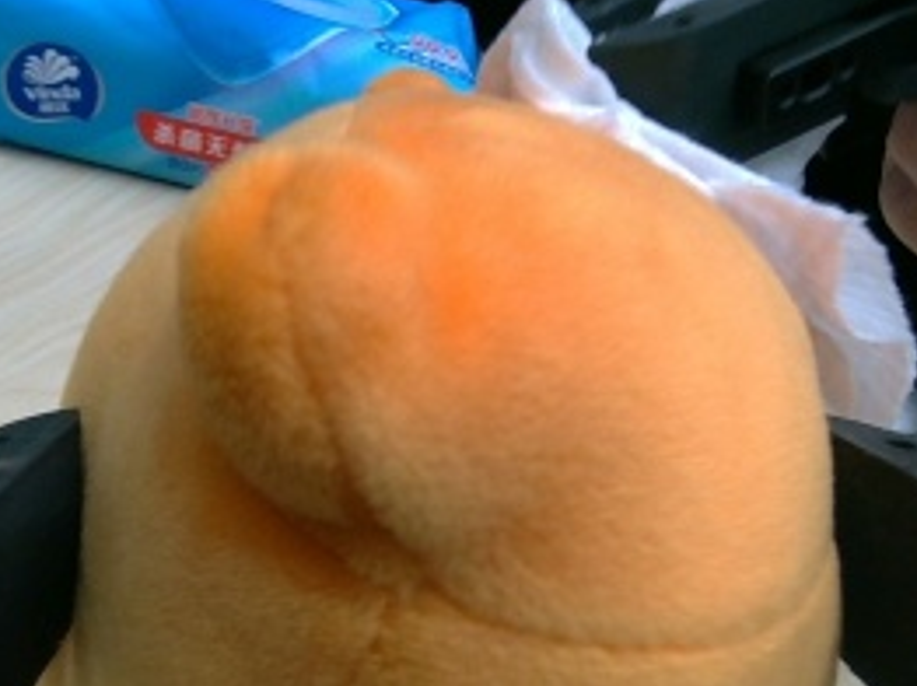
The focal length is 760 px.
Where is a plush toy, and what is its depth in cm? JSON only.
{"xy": [460, 579], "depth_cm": 6.1}
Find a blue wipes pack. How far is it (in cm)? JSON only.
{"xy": [134, 71], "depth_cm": 27.0}
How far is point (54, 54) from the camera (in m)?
0.268
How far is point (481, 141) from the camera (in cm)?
7.0
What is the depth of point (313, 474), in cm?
6.2
